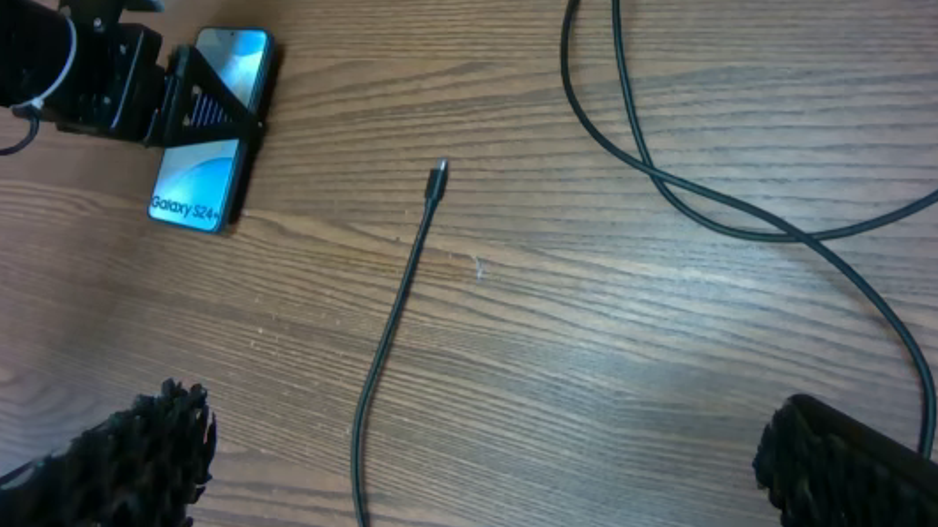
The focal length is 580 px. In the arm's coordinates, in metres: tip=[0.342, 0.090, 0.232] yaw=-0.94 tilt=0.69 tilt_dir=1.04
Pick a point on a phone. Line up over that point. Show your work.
Phone: pixel (204, 170)
Spot straight below the gripper: (637, 354)
Error right in the picture: about -0.307 m
Error up in the picture: about 0.125 m
Picture right, in the arm's axes = (cos(yaw), sin(yaw)) = (cos(-0.94), sin(-0.94)) = (0.590, -0.808)
Picture up, in the arm's axes = (-sin(yaw), cos(yaw)) = (0.808, 0.590)
Move = error right * picture right + error up * picture up = -0.307 * (0.590, -0.808) + 0.125 * (0.808, 0.590) = (-0.080, 0.322) m
Goal = tip + move = (0.342, 0.090) + (-0.080, 0.322) = (0.262, 0.412) m
Length of the move = sqrt((-0.080)^2 + 0.322^2) = 0.332 m
Already lined up (within 0.02 m)? 0.332 >= 0.02, so no
